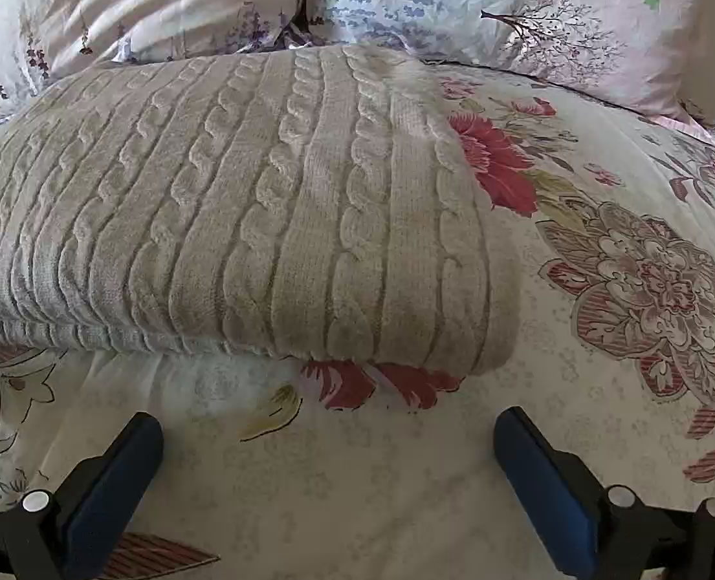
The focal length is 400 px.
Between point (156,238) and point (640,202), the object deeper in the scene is point (640,202).
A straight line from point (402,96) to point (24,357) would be 19 centimeters long.
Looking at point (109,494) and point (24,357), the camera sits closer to point (109,494).
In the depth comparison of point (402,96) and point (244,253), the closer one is point (244,253).
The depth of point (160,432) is 10 centimeters.
